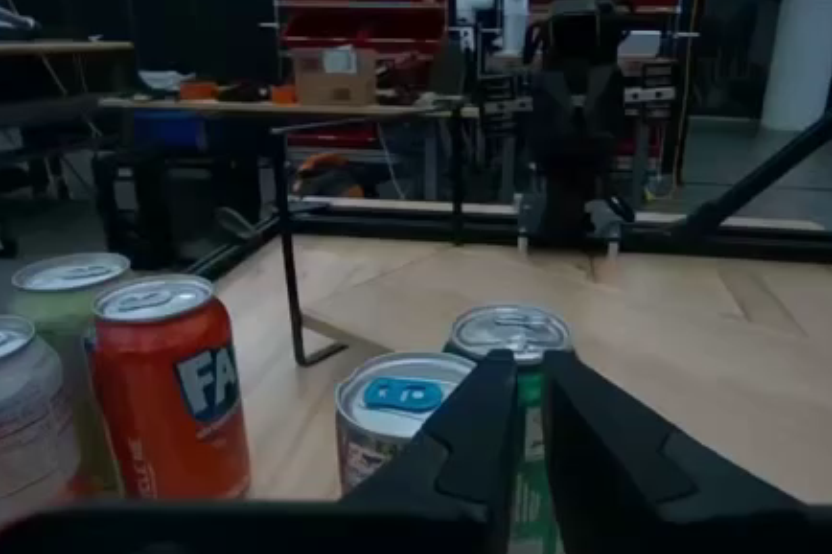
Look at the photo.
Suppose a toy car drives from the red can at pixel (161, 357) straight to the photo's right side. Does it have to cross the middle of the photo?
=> yes
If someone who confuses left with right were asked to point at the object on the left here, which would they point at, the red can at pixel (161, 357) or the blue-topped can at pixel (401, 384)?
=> the blue-topped can
